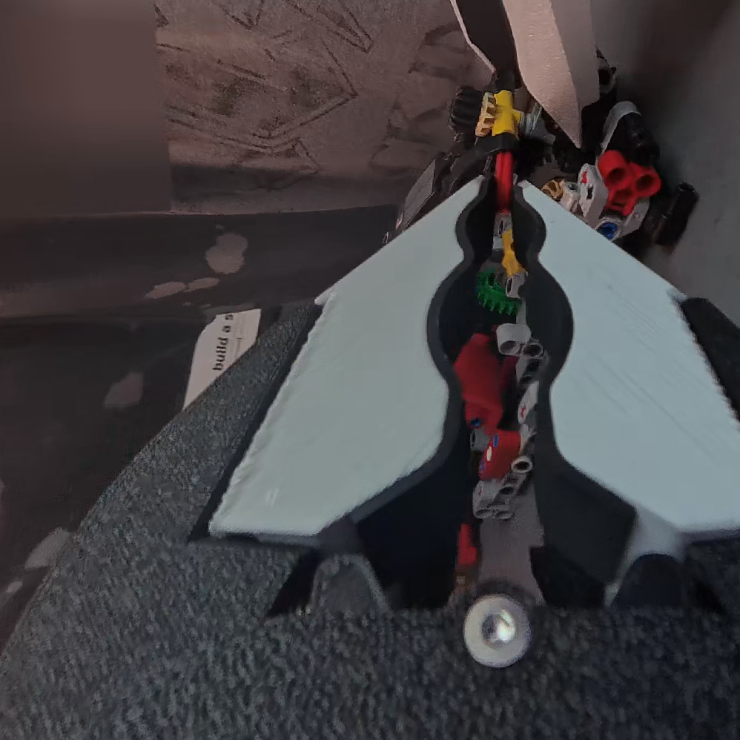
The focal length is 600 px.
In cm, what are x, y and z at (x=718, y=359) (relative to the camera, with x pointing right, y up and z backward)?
(4.9, 0.1, -7.7)

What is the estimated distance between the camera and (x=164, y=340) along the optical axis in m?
0.251

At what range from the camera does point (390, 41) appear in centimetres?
29.3

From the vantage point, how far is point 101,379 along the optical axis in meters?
0.237

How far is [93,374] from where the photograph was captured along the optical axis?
0.235 meters

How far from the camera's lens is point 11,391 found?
0.222m

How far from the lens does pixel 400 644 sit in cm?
5.7

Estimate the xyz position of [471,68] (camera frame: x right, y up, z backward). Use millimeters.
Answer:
(58, 174, -312)

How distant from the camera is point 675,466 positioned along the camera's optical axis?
0.067m

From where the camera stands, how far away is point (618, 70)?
180mm

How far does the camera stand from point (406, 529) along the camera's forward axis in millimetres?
75
